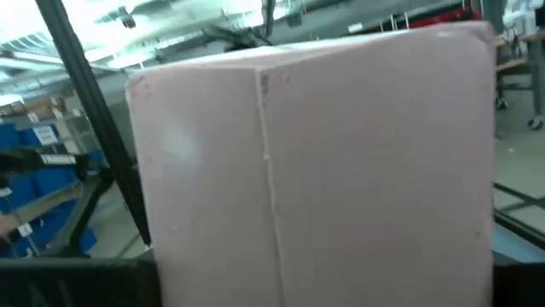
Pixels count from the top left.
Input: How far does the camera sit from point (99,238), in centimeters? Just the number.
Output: 351.3
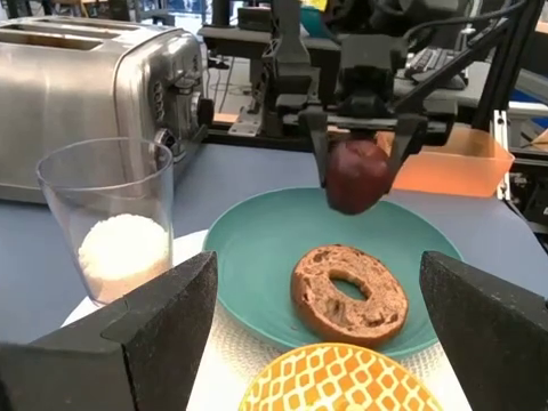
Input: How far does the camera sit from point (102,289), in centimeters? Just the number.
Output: 27.1
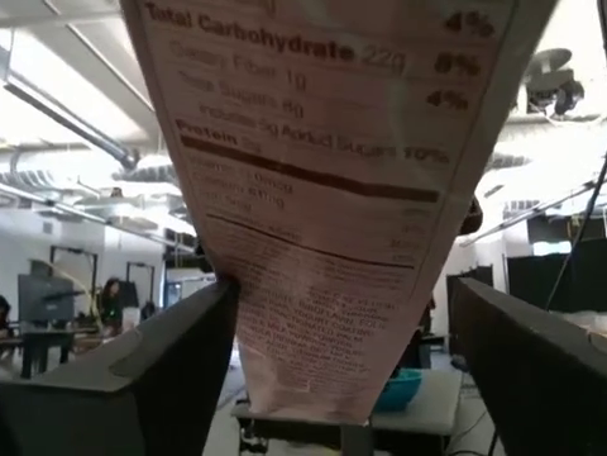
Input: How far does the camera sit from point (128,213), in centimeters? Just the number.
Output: 505.2
